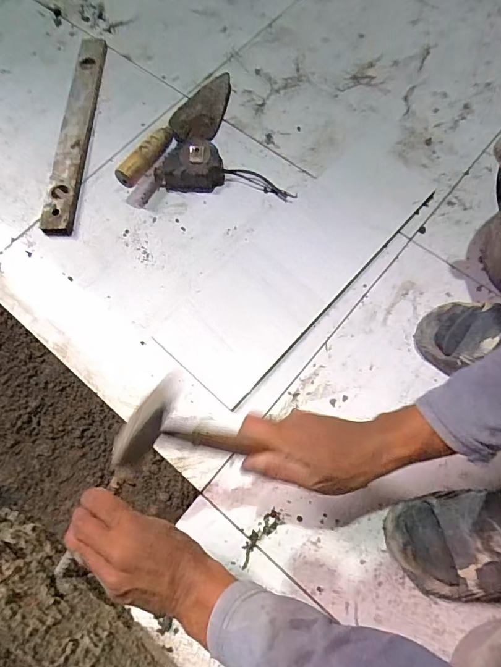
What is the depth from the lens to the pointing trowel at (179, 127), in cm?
71.6
